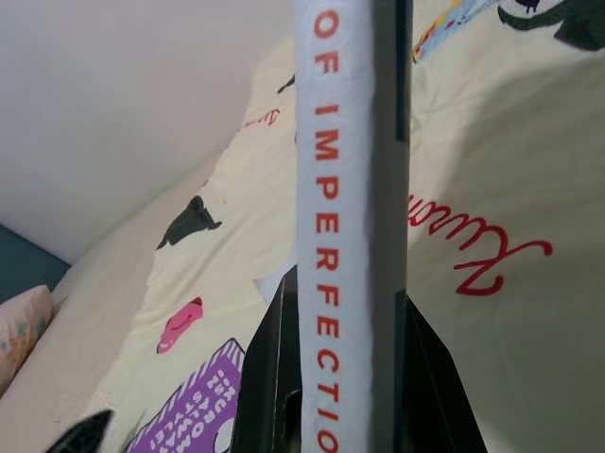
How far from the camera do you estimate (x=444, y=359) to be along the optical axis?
7.5cm

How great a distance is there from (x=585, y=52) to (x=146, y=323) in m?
0.50

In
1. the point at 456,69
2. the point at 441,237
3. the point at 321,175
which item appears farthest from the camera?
the point at 456,69

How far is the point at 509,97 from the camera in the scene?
255 mm

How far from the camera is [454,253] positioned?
21.0cm

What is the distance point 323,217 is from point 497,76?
0.889 ft

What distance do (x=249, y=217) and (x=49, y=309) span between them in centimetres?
103.4

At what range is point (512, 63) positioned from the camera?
26.8 cm

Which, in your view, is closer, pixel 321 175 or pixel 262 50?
pixel 321 175

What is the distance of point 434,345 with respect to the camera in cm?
7.7

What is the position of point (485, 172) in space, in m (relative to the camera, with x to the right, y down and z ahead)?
(0.112, -0.029, 0.234)

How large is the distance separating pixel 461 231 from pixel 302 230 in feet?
0.58

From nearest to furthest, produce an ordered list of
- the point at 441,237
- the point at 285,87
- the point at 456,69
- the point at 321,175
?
1. the point at 321,175
2. the point at 441,237
3. the point at 456,69
4. the point at 285,87

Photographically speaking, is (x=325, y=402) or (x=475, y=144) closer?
(x=325, y=402)

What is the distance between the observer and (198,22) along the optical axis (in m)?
0.82

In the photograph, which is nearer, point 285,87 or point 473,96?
point 473,96

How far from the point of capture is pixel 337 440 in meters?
0.06

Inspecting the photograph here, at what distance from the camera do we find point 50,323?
3.764 ft

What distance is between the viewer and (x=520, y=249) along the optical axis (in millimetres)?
181

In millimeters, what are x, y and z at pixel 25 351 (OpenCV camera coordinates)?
(-759, 364, 1053)

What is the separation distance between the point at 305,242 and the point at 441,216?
191 millimetres

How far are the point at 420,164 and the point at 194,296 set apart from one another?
0.925 ft

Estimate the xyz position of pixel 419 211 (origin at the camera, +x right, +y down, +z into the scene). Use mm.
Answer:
(78, -5, 254)
